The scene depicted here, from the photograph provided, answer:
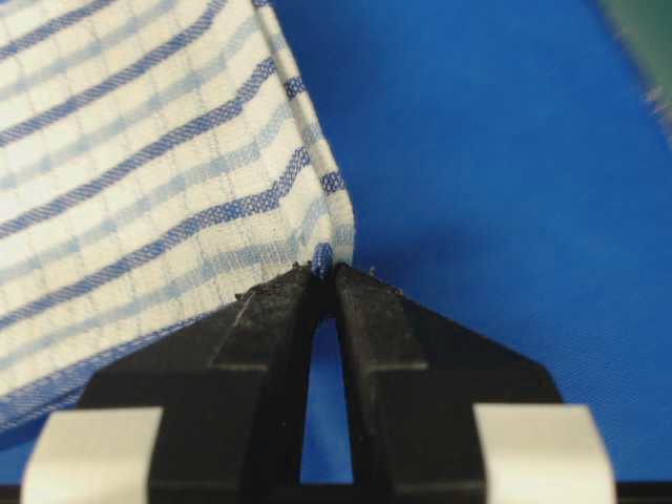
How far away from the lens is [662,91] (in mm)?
256

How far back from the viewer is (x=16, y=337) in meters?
0.200

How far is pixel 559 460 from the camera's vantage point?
0.077 m

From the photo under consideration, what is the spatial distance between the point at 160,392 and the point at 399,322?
43 mm

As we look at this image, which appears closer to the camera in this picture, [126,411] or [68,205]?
[126,411]

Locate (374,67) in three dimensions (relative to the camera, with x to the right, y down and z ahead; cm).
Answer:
(1.6, -7.3, 25.5)

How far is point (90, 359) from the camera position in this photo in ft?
0.644

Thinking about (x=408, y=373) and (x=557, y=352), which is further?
(x=557, y=352)

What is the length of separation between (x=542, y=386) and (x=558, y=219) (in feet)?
0.558

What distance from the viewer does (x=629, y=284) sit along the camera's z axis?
0.754 feet

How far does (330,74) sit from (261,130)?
0.069 meters

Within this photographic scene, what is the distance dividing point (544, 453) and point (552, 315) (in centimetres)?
15.7

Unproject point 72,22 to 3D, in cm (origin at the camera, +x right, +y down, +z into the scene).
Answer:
(-8.3, -7.7, 21.9)

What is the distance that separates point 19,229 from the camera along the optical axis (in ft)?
0.676

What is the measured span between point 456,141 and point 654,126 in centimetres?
7.5

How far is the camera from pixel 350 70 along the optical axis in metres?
0.254

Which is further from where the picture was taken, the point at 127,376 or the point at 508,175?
the point at 508,175

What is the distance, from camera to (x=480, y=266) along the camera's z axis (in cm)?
23.2

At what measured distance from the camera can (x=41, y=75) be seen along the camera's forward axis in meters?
0.217

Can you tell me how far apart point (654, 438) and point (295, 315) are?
144 millimetres

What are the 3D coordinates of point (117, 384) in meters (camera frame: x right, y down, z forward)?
(-0.026, 0.015, 0.084)
